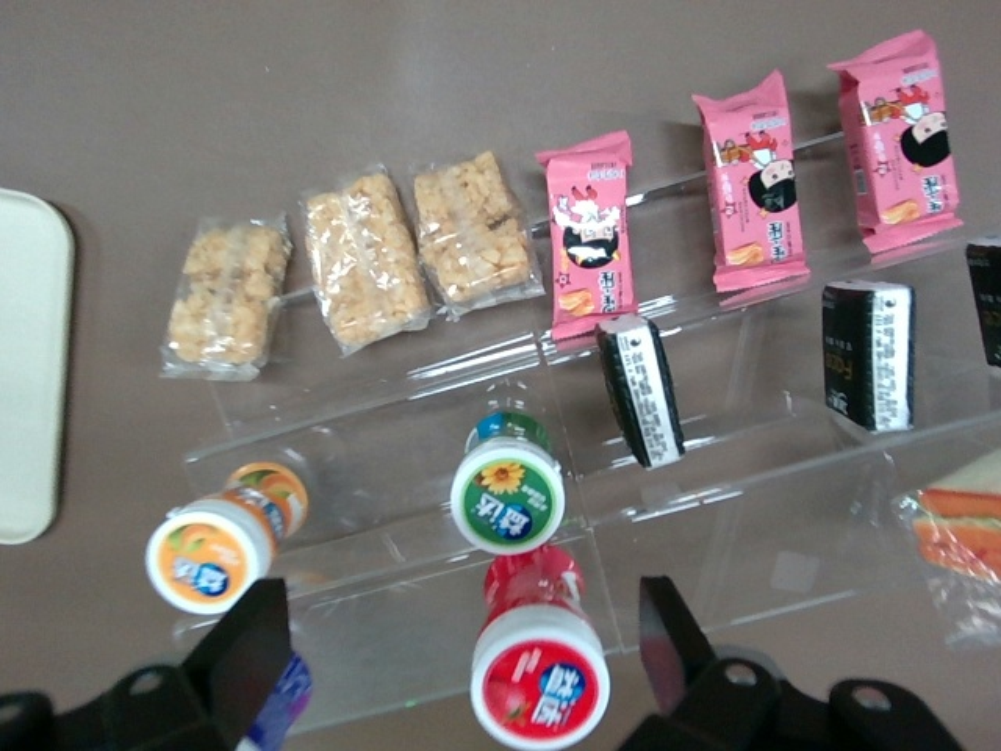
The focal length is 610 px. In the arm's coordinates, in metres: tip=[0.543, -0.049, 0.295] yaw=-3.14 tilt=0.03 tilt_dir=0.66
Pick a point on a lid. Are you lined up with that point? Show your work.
Lid: pixel (509, 501)
Spot straight below the gripper: (495, 447)
Offset right in the image ≈ 0.006 m
Offset up in the image ≈ -0.026 m
Image right, in the arm's axes = (cos(yaw), sin(yaw)) = (cos(-3.14), sin(-3.14)) = (-1.000, -0.002)
Image up, in the arm's axes = (-sin(yaw), cos(yaw)) = (0.002, -1.000)
Move = offset right × image right + offset up × image up = 0.006 × (-1.000, -0.002) + (-0.026) × (0.002, -1.000) = (-0.006, 0.026) m
Goal = tip + move = (0.543, -0.049) + (-0.006, 0.026) = (0.537, -0.023) m
Distance to move = √((-0.006)² + 0.026²) = 0.027 m
Lined up (within 0.02 m)? 0.027 ≥ 0.02, so no
